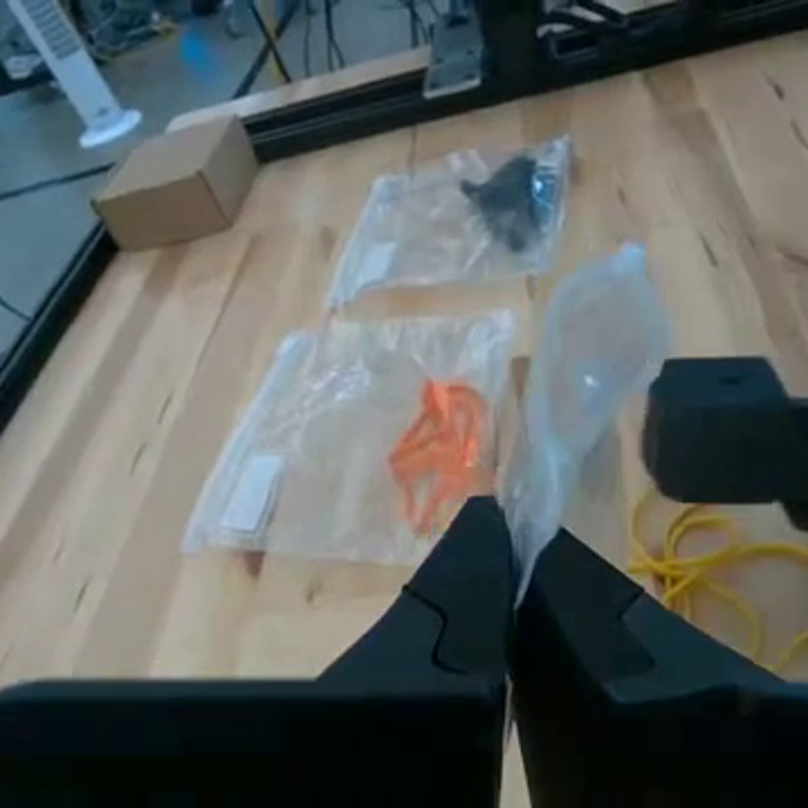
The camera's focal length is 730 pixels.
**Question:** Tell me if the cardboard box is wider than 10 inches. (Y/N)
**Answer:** N.

